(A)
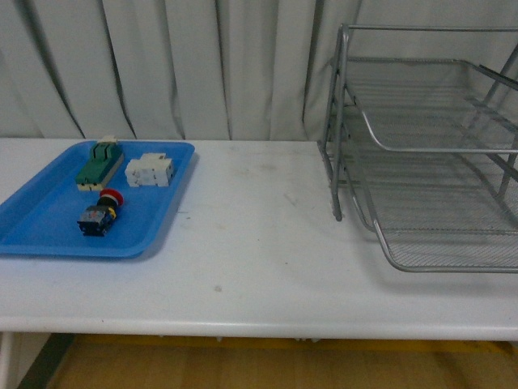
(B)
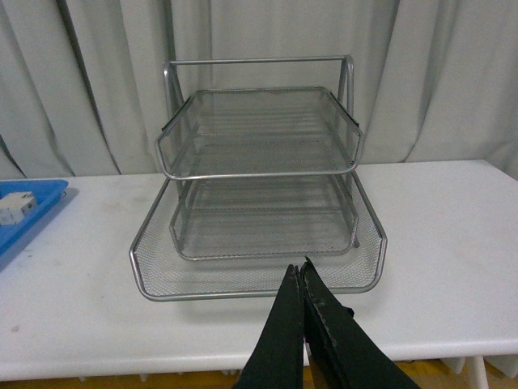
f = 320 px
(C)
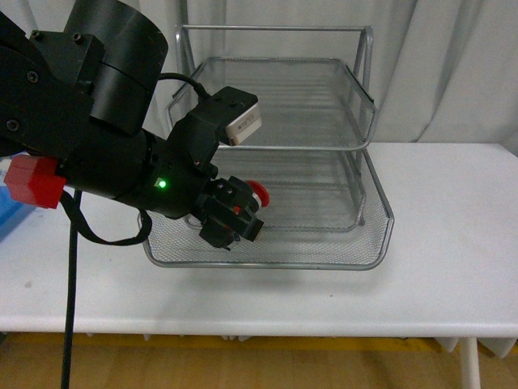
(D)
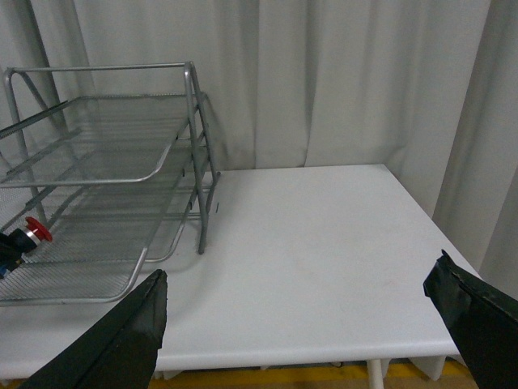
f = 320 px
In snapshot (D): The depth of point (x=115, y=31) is 0.579 m.
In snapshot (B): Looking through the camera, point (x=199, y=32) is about 0.584 m away.
